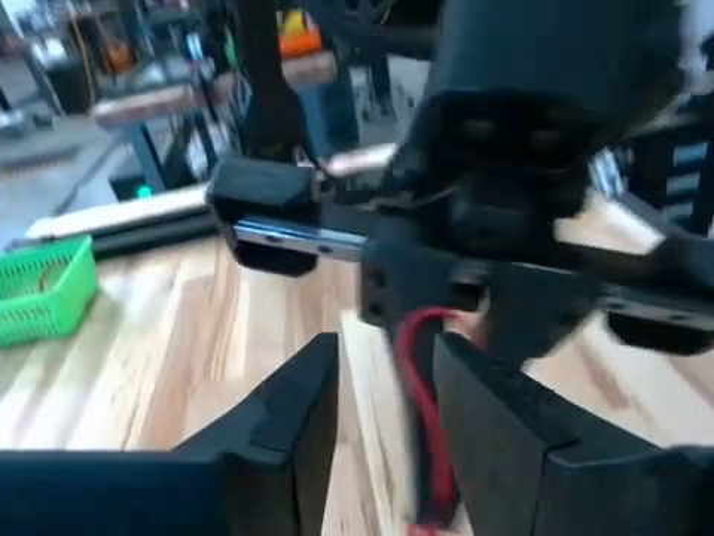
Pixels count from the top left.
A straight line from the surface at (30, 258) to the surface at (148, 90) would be 122.4 centimeters long.
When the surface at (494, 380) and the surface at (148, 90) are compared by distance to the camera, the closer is the surface at (494, 380).
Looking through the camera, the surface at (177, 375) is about 40.8 centimeters away.
